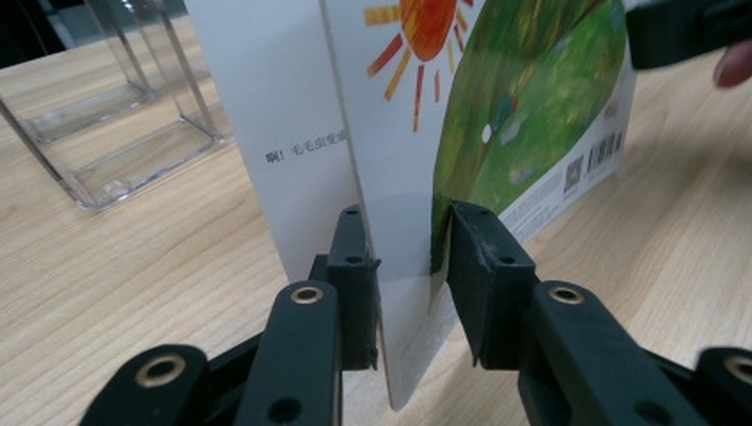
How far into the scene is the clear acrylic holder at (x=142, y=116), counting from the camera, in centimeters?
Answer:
28.0
